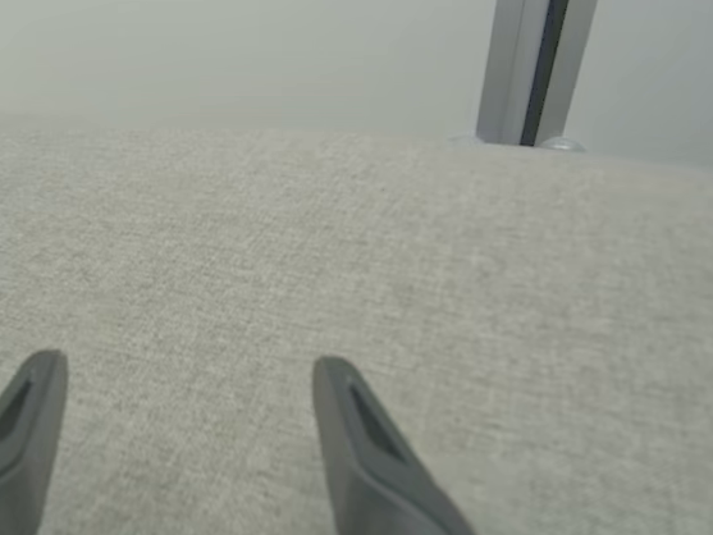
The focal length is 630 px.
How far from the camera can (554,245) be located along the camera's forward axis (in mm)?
186

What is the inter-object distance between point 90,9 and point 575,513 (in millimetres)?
615

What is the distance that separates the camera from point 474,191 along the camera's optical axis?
220 mm

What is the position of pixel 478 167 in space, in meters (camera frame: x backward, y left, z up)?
(-0.243, -0.040, 0.035)

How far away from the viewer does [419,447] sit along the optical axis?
118mm

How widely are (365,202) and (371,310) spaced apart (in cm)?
6.1

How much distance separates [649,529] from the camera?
108 millimetres

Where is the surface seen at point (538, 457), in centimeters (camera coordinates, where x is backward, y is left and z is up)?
(-11.8, -3.1, -3.4)

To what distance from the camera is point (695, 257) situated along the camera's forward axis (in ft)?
0.606

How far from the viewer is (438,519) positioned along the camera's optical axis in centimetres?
7.6

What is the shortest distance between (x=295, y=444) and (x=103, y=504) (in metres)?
0.037

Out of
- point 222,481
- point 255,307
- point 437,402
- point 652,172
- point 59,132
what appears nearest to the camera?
point 222,481

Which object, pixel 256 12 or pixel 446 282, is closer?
pixel 446 282

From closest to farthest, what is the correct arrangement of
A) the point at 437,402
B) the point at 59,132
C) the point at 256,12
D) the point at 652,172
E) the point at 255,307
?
the point at 437,402 → the point at 255,307 → the point at 652,172 → the point at 59,132 → the point at 256,12

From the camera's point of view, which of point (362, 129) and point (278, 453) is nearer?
point (278, 453)

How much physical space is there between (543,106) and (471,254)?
1.310ft

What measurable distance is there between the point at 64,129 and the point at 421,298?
200 mm

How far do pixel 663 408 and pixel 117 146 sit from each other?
8.31 inches

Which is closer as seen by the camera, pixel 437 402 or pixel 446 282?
pixel 437 402

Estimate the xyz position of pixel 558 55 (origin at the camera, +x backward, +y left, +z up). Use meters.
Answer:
(-0.523, -0.141, 0.154)

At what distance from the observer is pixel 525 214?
0.204m

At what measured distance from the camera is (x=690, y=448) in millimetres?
123

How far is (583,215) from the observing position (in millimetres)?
206
